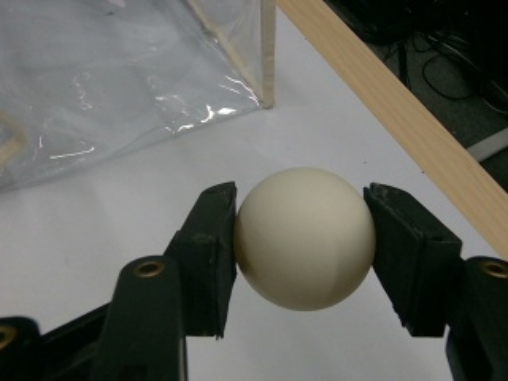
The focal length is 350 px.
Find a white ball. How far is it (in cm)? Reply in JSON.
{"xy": [304, 223], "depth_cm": 8.0}
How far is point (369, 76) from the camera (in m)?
0.409
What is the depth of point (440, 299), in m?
0.073
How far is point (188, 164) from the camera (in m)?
0.275
